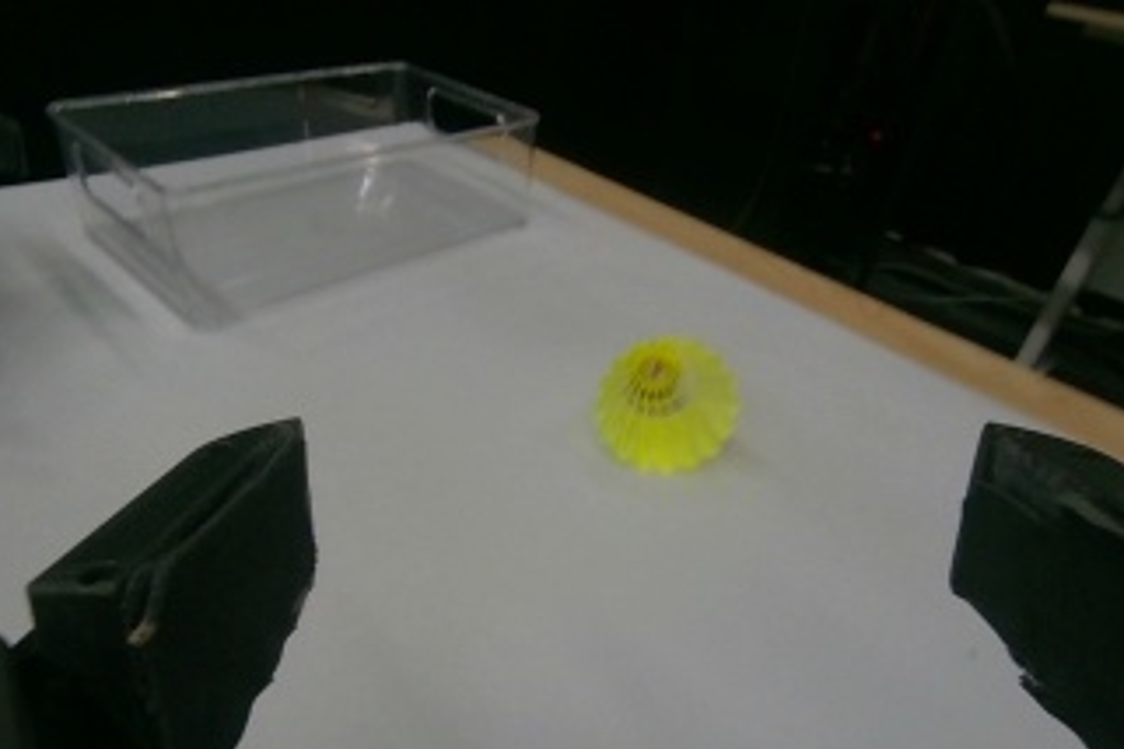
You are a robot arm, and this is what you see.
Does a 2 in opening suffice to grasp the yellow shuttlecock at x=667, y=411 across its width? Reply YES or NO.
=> NO
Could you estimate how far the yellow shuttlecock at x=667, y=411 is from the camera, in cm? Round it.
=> The yellow shuttlecock at x=667, y=411 sits about 36 cm away.
